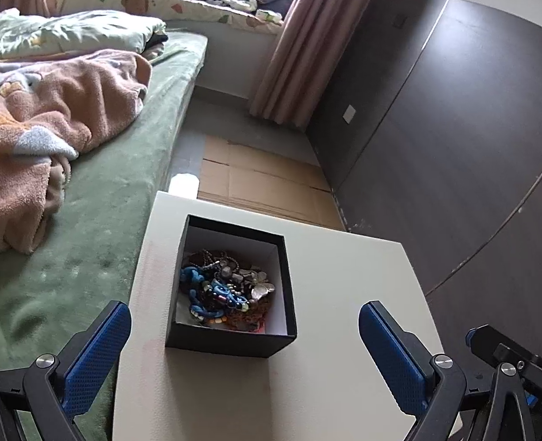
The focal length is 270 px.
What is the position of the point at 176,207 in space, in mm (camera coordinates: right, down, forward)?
(-120, -17, 331)

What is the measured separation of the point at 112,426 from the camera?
0.466 feet

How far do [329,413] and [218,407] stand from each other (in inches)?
4.51

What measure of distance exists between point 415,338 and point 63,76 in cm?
51.6

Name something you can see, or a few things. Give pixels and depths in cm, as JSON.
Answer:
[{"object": "black box", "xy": [230, 340], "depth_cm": 20.1}]

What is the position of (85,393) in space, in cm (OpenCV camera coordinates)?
(-5.6, 5.4, 5.7)

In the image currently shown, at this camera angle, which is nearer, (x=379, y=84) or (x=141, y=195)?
(x=141, y=195)

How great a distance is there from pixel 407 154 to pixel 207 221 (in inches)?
36.56

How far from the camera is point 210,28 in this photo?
1.280m

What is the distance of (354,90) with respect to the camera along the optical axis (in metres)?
1.329

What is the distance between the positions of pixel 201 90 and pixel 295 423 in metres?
1.767

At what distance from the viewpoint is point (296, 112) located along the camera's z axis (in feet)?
5.457

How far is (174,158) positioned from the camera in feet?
3.659

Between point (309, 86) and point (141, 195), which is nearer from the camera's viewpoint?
point (141, 195)

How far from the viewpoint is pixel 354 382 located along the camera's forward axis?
0.258 meters

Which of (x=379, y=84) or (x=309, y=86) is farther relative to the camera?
(x=309, y=86)

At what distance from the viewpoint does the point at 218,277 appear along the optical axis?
257 mm

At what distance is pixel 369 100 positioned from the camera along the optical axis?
1.196 meters
